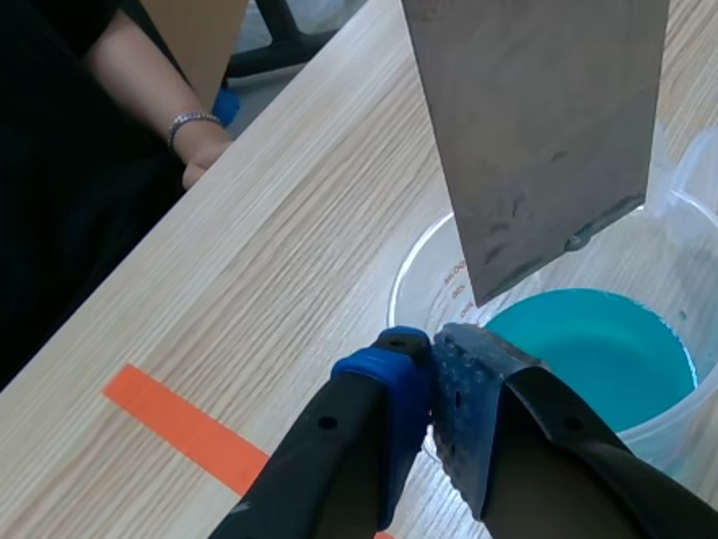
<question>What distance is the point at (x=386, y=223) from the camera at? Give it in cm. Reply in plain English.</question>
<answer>From the lens, the point at (x=386, y=223) is about 33.4 cm away.</answer>
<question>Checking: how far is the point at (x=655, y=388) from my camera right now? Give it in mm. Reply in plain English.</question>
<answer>The range from the camera to the point at (x=655, y=388) is 205 mm.</answer>
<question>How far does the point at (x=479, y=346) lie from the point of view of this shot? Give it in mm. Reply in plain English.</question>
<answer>Along the camera's viewing axis, the point at (x=479, y=346) is 109 mm out.</answer>
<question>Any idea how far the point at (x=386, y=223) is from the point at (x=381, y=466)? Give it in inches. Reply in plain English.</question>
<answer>The distance of the point at (x=386, y=223) from the point at (x=381, y=466) is about 9.4 in.</answer>
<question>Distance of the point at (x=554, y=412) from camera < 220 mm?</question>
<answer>Yep.</answer>
